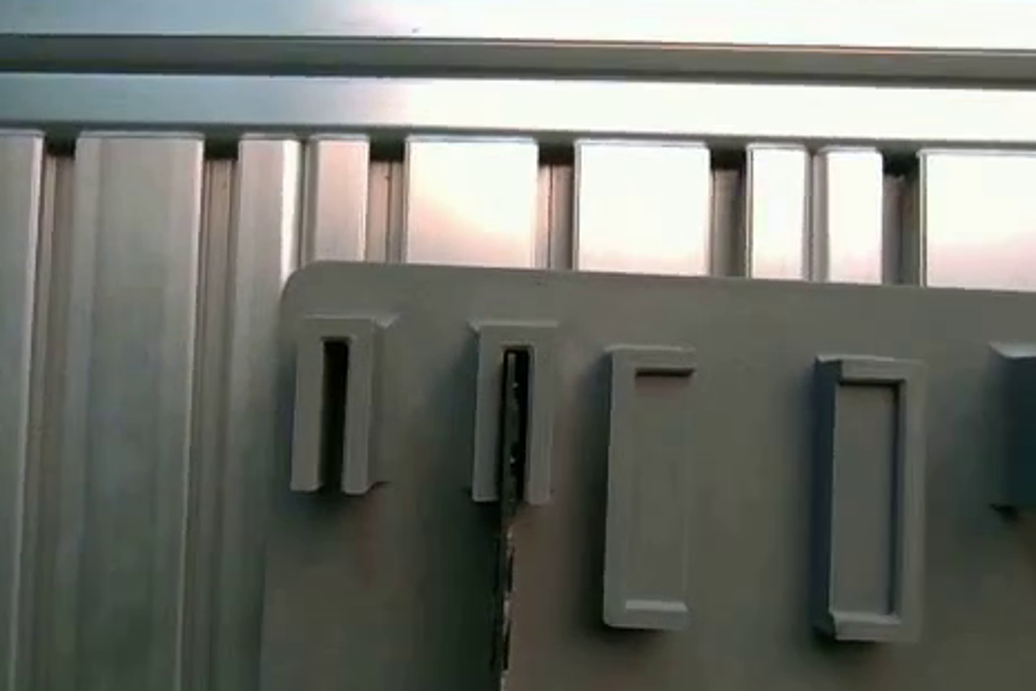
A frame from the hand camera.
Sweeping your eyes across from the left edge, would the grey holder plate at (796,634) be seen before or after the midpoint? after
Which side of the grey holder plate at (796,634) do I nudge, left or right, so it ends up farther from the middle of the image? left
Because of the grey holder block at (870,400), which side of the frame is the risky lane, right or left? right
